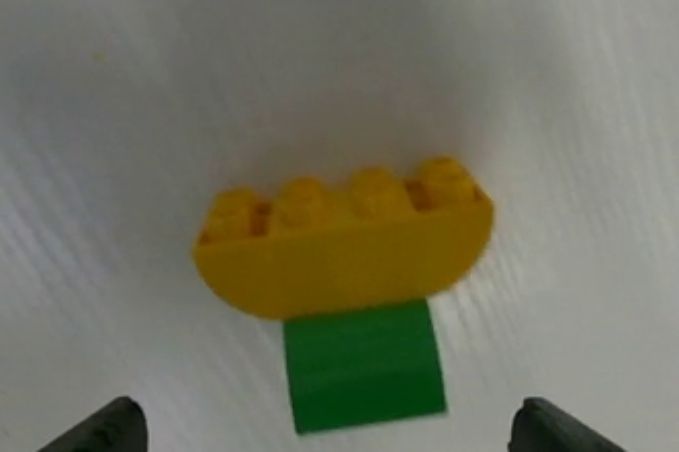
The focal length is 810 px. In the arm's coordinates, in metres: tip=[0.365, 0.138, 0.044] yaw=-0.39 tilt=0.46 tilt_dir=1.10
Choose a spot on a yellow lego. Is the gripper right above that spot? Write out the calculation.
Yellow lego: pixel (379, 240)
Going straight down, the gripper lands at: (323, 382)
Error right in the picture ≈ 0.012 m
Error up in the picture ≈ 0.026 m
Picture right, in the arm's axes = (cos(yaw), sin(yaw)) = (cos(-0.39), sin(-0.39)) = (0.925, -0.380)
Picture up, in the arm's axes = (-sin(yaw), cos(yaw)) = (0.380, 0.925)
Move = error right × picture right + error up × picture up = 0.012 × (0.925, -0.380) + 0.026 × (0.380, 0.925) = (0.021, 0.019) m
New position = tip + move = (0.365, 0.138) + (0.021, 0.019) = (0.386, 0.157) m
Length of the move = √(0.021² + 0.019²) = 0.028 m
Lined up (within 0.02 m)? 0.028 ≥ 0.02, so no
